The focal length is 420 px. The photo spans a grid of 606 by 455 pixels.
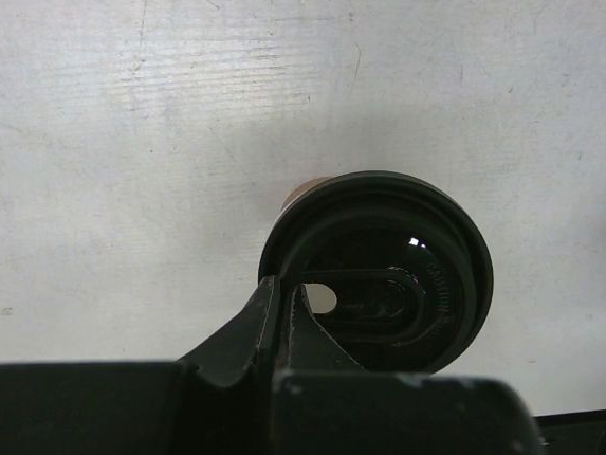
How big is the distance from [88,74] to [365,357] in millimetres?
230

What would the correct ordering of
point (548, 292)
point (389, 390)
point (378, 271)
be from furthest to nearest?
point (548, 292) → point (378, 271) → point (389, 390)

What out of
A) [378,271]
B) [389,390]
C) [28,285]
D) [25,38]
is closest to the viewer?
[389,390]

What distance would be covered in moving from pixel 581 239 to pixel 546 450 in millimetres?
199

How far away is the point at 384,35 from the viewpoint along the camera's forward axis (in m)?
0.261

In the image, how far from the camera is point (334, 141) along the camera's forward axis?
276mm

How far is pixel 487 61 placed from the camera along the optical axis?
0.270 metres

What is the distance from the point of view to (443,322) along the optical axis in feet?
0.500

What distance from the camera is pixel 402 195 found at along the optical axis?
146 mm

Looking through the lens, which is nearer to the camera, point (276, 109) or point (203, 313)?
point (276, 109)

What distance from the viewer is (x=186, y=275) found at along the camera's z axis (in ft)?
0.958

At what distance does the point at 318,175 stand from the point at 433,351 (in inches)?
6.04

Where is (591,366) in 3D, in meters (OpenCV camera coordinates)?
(0.242, 0.116, 0.342)

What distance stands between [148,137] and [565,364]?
0.367 metres

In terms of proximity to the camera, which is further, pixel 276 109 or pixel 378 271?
pixel 276 109

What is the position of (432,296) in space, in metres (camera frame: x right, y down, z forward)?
(0.046, 0.025, 0.149)

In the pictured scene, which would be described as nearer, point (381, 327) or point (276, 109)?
point (381, 327)

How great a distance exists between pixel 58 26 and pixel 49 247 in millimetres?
138

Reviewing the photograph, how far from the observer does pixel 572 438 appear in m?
0.362

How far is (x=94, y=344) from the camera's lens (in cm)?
30.1

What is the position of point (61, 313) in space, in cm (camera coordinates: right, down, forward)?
(-17.3, 6.2, 29.2)

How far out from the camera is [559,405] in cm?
35.1

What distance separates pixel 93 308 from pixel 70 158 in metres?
0.106
